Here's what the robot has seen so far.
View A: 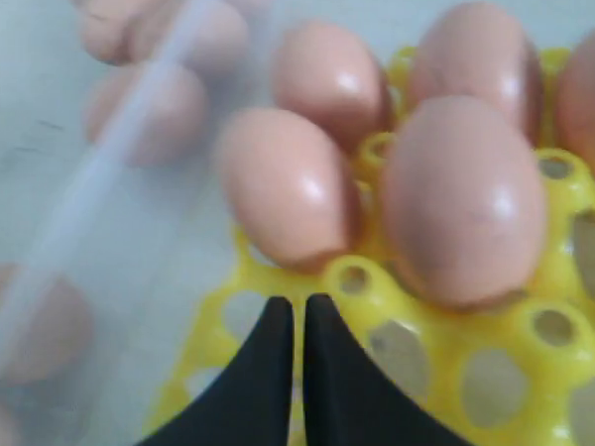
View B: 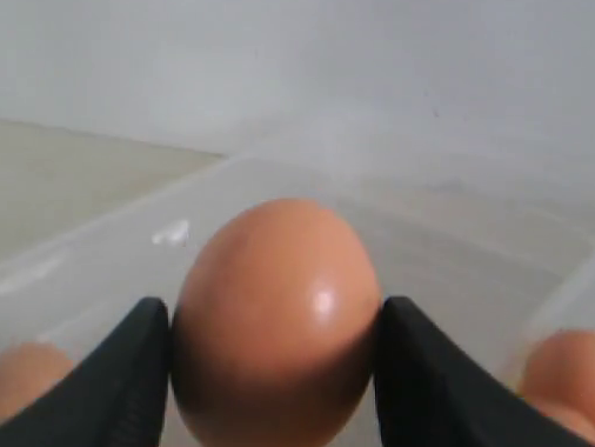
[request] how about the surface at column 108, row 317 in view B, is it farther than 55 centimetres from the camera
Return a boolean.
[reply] False
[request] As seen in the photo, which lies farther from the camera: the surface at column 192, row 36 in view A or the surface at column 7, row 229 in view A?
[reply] The surface at column 7, row 229 in view A.
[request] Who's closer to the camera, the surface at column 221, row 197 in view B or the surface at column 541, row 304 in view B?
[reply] The surface at column 541, row 304 in view B.
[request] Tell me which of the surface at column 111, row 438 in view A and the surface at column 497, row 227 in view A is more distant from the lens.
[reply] The surface at column 111, row 438 in view A.
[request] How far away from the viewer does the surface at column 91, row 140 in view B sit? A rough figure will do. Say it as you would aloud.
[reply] Sixty-seven centimetres.
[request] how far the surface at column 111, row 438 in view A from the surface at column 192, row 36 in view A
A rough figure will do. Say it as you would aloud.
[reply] Sixteen centimetres.
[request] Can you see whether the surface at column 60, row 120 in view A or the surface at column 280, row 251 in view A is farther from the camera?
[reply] The surface at column 60, row 120 in view A.
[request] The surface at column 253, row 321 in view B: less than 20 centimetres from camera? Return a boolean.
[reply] True
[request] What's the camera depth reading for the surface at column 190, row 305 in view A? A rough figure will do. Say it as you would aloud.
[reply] Twenty-one centimetres.
